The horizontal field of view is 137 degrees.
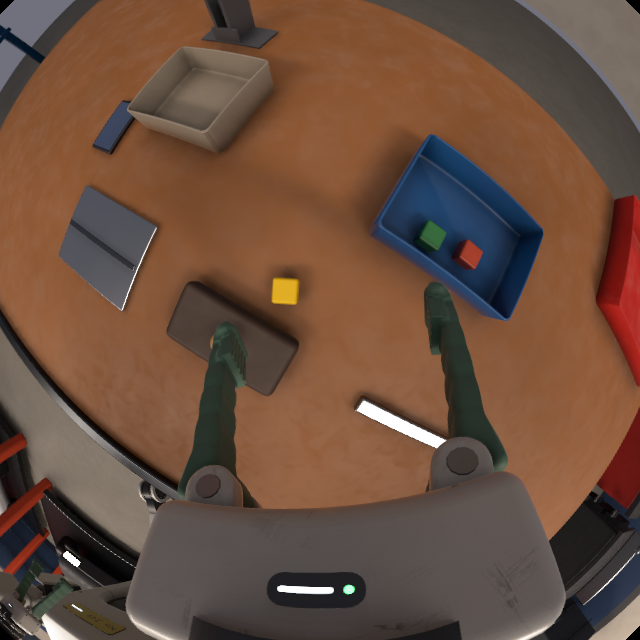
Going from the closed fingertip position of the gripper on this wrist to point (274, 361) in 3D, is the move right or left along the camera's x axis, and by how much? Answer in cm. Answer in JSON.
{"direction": "left", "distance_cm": 5.3}

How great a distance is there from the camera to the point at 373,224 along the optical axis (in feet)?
0.818

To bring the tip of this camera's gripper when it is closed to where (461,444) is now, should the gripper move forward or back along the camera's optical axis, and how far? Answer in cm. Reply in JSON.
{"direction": "back", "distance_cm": 11.3}

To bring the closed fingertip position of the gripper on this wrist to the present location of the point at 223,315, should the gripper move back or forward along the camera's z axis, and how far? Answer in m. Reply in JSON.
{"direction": "forward", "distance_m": 0.081}

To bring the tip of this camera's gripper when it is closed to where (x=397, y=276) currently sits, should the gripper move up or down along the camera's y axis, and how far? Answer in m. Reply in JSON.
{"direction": "up", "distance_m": 0.049}

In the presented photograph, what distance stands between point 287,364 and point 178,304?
133 millimetres

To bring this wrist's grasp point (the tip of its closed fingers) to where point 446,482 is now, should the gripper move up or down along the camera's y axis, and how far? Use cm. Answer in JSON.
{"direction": "down", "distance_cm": 4.1}

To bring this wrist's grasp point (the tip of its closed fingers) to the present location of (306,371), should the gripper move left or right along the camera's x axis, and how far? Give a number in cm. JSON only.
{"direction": "left", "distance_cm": 2.2}

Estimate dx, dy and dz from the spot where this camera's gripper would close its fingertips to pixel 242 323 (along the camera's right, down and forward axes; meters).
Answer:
(-0.085, 0.002, 0.082)

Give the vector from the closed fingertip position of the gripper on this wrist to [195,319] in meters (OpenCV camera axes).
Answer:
(-0.137, -0.002, 0.081)

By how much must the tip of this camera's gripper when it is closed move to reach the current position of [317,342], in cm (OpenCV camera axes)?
(-1.0, 2.3, 11.4)

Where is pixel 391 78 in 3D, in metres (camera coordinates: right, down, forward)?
(0.097, -0.326, 0.247)

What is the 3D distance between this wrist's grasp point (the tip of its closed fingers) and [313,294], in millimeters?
112

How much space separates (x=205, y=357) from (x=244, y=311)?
0.066m

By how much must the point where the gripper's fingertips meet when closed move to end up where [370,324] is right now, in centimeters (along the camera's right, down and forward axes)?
(4.8, 0.3, 11.3)

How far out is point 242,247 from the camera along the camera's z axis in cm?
27.6

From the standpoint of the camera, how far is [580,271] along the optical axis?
283mm

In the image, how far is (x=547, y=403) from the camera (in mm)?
311

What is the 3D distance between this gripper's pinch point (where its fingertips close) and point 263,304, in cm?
12.9

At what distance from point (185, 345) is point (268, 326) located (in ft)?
0.313
